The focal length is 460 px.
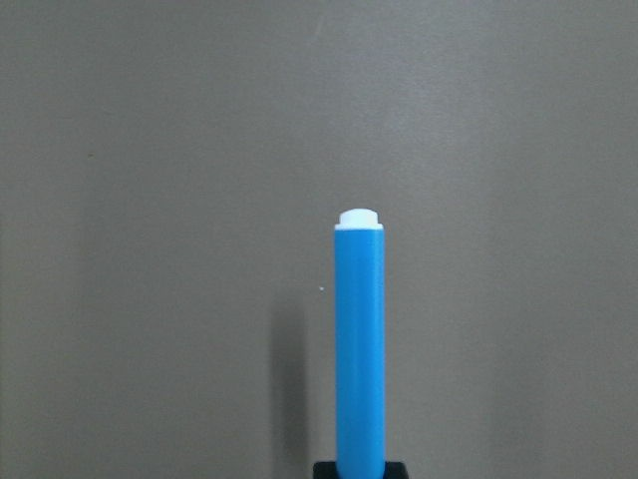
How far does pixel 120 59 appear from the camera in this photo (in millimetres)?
222

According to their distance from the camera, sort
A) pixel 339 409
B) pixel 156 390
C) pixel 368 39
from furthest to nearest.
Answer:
pixel 368 39 > pixel 156 390 > pixel 339 409

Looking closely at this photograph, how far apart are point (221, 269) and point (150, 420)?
74 millimetres

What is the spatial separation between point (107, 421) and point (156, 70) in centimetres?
16.5

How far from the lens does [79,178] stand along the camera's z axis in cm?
21.5

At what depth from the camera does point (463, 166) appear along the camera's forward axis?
227 mm

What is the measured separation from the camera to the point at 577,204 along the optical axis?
0.752ft

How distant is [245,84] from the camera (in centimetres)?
22.5

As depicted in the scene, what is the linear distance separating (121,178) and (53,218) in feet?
0.117

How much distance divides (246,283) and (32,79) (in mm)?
142

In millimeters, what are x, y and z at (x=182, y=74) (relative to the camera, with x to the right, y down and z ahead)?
(-66, -79, 223)

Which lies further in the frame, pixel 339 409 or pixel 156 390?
pixel 156 390

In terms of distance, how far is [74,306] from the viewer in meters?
0.208

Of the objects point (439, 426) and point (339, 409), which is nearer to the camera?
point (339, 409)

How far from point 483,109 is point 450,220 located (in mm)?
60

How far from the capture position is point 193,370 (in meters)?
0.208

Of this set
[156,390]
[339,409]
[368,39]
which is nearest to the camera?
[339,409]

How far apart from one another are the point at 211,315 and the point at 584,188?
0.193 meters

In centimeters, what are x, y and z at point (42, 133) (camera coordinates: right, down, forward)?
(-13.0, -4.9, 21.6)

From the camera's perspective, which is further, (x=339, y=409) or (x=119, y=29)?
(x=119, y=29)

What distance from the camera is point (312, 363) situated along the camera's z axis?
8.37 inches

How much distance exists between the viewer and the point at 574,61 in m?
0.237

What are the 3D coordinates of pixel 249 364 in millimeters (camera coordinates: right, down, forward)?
(-32, 58, 210)
